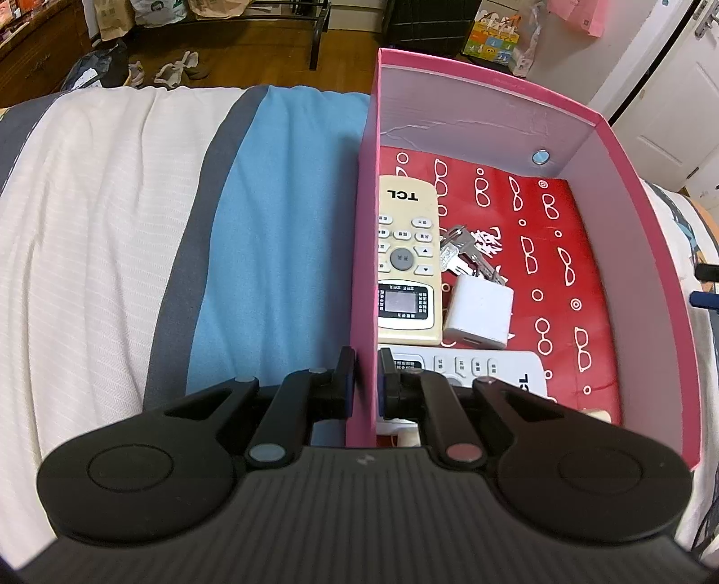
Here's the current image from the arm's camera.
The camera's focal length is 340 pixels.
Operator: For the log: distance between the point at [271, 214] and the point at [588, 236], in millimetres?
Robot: 274 millimetres
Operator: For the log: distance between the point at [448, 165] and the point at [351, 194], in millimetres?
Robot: 88 millimetres
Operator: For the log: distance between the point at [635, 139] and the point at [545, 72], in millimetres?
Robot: 540 millimetres
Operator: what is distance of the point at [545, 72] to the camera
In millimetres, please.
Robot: 1223 millimetres
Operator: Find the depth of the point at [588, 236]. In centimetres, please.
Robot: 25.2 centimetres
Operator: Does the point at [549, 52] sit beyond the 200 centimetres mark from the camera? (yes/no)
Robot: no
